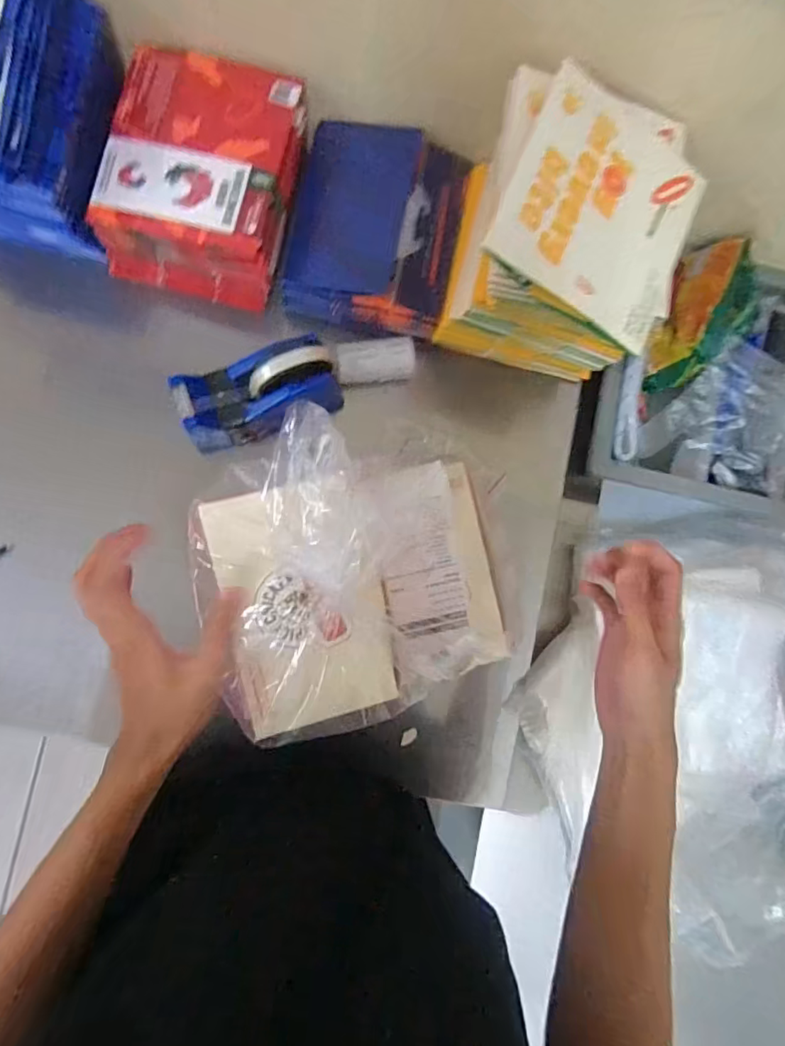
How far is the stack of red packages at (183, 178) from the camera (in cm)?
53.5
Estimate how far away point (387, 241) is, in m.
0.54
